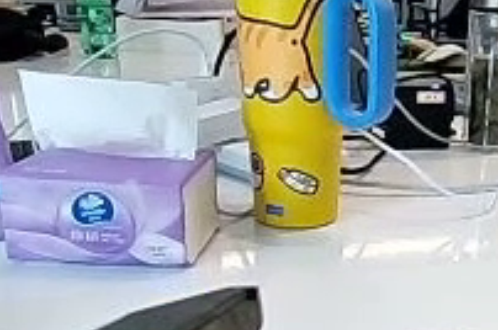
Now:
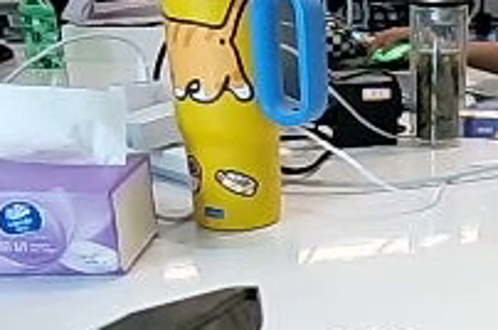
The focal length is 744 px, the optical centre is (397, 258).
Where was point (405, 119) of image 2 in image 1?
[457, 123]
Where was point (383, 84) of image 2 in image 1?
[437, 88]
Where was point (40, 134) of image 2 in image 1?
[114, 126]
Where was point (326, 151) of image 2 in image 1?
[381, 152]
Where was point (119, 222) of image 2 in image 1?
[187, 216]
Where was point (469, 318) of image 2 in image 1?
out of view
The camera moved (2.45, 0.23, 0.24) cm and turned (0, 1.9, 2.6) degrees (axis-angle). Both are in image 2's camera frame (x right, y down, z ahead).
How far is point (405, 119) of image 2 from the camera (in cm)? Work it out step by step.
Match in image 1: (457, 123)
Lens distortion: small
Corrected for the turn = (457, 123) rotated by (0, -1.9, -2.6) degrees = (426, 121)
Shift in x = 426 - 405 = 21 px
Pixels from centre = 426 - 397 = 29 px
Depth = (focal length · move right - pixels from centre · move ahead) / shift = (744 · 2.45 - 29 · 0.24) / 21 = (1822.8 - 6.96) / 21 = 1815.84 / 21 = 86.5 cm
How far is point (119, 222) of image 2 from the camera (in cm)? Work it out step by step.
Match in image 1: (187, 216)
Lens distortion: small
Corrected for the turn = (187, 216) rotated by (0, -1.9, -2.6) degrees = (158, 226)
Shift in x = 158 - 119 = 39 px
Pixels from centre = 158 - 397 = -239 px
Depth = (focal length · move right - pixels from centre · move ahead) / shift = (744 · 2.45 - (-239) · 0.24) / 39 = (1822.8 - (-57.36)) / 39 = 1880.16 / 39 = 48.2 cm
